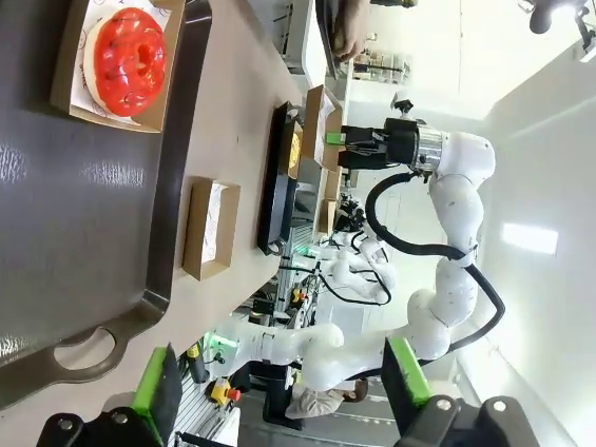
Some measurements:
The distance between the lens and pixel (263, 440) is 413.0 centimetres.
Of pixel (300, 114) and pixel (136, 159), nearest the camera position is pixel (136, 159).
The z-distance from the camera to pixel (51, 16) is 21.2 centimetres.
Pixel (66, 247) lies at roughly 28.2 centimetres from the camera.
The distance between the lens and pixel (204, 342) is 104.0 centimetres.
From where the picture was taken, pixel (253, 256) is about 93.7 centimetres away.
The distance of pixel (66, 247) from pixel (204, 342) is about 82.6 centimetres.
